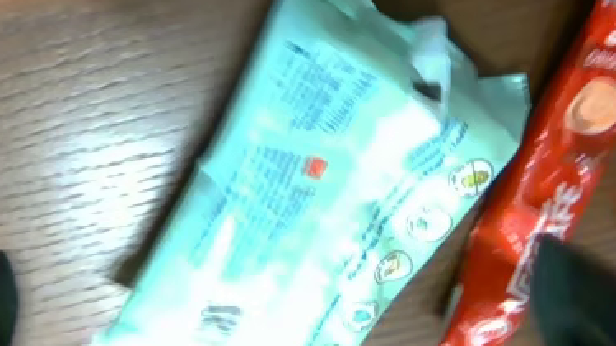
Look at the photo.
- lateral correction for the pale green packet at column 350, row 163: Right
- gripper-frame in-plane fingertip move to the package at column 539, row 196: 0.085 m to the right and 0.026 m down
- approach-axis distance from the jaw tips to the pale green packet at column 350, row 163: 0.052 m
